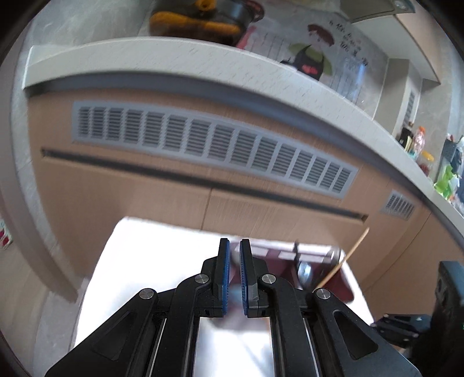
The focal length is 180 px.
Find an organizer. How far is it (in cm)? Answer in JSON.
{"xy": [319, 261], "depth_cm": 23.4}
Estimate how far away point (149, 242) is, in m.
0.29
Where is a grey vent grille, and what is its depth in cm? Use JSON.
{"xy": [214, 148], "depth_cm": 27.8}
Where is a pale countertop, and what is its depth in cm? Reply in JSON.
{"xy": [203, 61], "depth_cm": 18.4}
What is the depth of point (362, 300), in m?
0.28
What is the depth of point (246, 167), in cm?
30.0
